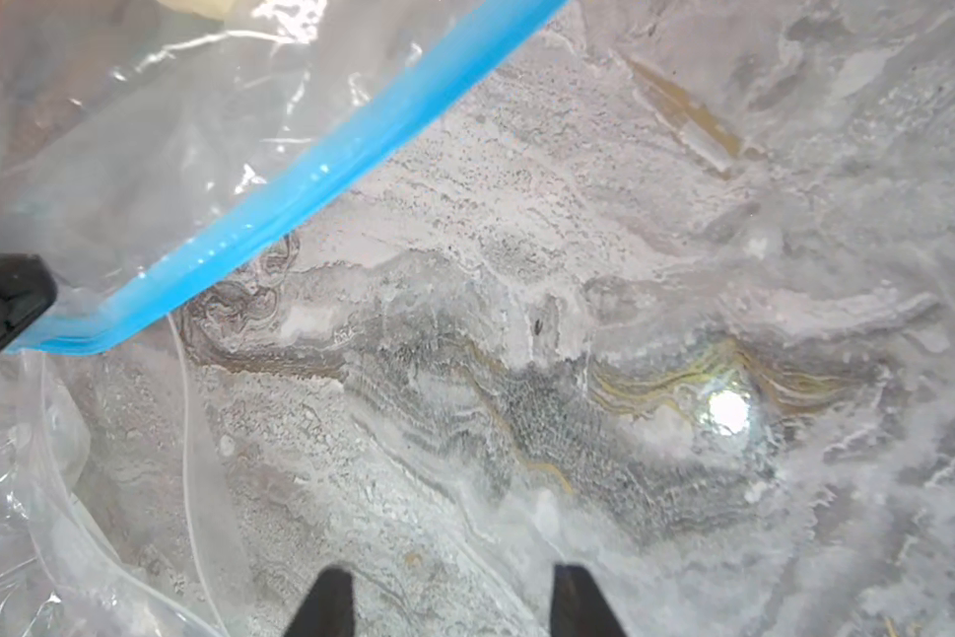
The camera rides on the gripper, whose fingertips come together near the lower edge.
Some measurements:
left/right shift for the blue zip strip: Left by 4.7 inches.
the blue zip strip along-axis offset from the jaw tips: 4.8 inches.
